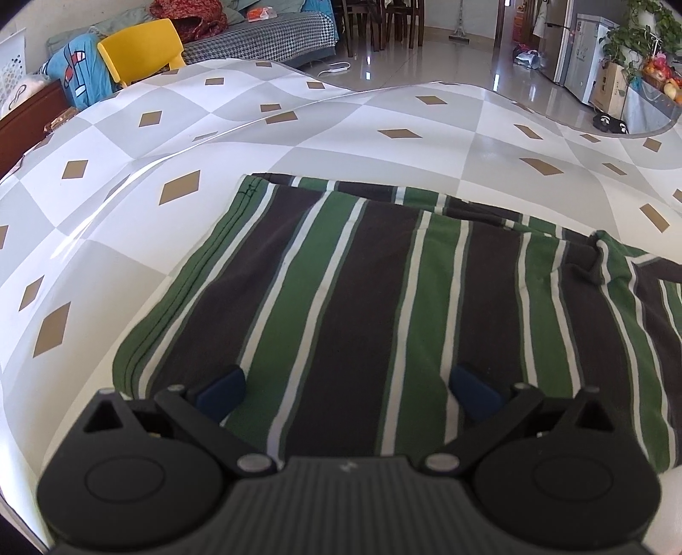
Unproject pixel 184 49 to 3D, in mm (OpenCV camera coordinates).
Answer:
(-549, -822, 723)

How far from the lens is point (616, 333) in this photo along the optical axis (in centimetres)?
14.7

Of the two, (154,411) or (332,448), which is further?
(332,448)

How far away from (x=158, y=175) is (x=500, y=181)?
1.216 feet

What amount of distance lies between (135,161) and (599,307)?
2.096ft

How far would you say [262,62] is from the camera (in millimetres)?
683

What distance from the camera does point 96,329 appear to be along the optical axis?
0.581 feet

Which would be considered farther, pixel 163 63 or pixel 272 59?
pixel 272 59

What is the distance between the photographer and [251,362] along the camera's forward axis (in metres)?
0.152

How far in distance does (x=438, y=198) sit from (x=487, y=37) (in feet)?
15.669

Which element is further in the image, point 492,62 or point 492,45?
point 492,45

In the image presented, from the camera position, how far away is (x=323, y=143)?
31.6 centimetres

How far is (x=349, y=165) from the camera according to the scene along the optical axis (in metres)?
0.279

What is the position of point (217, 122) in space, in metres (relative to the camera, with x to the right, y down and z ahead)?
(-0.256, -0.337, 0.520)

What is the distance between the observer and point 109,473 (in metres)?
0.045

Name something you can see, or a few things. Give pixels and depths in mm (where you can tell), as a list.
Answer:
- shirt [384,299]: 175 mm
- yellow chair [141,47]
- checked tablecloth [341,141]: 319 mm

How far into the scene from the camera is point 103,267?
217 mm

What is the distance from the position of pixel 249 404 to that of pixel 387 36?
3074 mm
